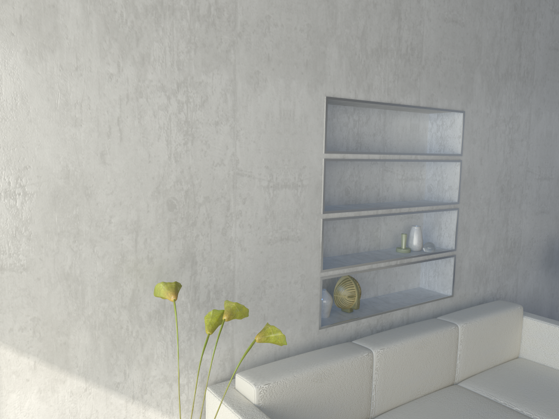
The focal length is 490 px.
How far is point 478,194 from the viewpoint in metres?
2.66

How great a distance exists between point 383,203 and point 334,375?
975 mm

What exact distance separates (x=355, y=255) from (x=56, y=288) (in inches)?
55.8

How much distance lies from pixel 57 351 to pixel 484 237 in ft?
7.32

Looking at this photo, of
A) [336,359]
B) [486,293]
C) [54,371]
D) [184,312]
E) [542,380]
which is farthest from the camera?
[486,293]

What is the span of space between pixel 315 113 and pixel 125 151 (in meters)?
0.79

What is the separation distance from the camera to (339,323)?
216 cm

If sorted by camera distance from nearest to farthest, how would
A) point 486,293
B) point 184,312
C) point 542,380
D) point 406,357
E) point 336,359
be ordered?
point 184,312, point 336,359, point 406,357, point 542,380, point 486,293

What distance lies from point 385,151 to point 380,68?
51 cm

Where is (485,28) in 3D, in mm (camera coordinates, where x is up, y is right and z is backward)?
(946, 1073, -2537)

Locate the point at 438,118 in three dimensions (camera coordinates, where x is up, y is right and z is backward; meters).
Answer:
(0.49, 0.86, -2.63)

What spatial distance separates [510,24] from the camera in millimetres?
2664

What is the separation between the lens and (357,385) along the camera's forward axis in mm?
1924

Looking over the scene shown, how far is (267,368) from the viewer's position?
178 centimetres

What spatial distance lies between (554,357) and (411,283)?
2.60 feet

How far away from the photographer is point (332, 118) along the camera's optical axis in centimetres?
229

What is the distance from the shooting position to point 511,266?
294 centimetres

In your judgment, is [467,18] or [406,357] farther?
[467,18]

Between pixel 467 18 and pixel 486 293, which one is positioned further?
pixel 486 293

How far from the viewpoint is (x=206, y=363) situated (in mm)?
1797

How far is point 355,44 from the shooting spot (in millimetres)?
2042

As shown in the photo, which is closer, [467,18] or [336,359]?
[336,359]

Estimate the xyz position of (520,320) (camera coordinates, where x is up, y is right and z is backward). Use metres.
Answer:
(-0.59, 1.29, -2.60)
